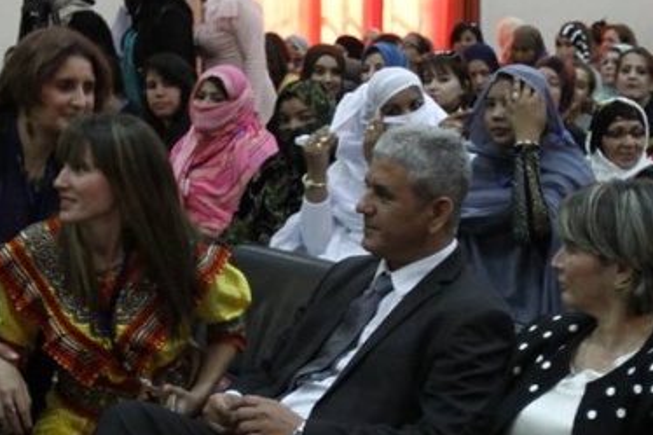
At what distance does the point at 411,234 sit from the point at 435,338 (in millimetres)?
207

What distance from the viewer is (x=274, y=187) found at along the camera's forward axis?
5098mm

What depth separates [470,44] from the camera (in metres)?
9.19

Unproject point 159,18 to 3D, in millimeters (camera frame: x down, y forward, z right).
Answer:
(-840, 6694, -704)

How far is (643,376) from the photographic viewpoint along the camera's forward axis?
2.38m

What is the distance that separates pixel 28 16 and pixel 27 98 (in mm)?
2714

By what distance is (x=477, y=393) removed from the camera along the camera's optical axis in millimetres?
2759

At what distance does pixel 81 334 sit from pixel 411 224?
2.19 ft

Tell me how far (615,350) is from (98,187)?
1.04 metres

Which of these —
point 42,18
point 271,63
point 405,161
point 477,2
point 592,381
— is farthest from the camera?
point 477,2

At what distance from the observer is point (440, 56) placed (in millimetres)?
6898

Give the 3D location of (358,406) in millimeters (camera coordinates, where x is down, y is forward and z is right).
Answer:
(342, 2859, 59)

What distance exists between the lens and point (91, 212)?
297 centimetres

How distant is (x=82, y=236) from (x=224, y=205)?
2289mm

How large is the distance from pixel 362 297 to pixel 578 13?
8.93 metres

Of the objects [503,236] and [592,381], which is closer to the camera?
[592,381]

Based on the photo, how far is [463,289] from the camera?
2.87 m

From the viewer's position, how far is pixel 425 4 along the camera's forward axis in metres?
11.0

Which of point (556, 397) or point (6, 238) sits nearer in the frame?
point (556, 397)

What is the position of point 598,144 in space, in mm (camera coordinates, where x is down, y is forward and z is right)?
(-227, 4913, 843)

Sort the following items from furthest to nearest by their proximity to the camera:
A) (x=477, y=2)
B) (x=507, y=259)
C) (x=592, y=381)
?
1. (x=477, y=2)
2. (x=507, y=259)
3. (x=592, y=381)

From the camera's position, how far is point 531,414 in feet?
8.32
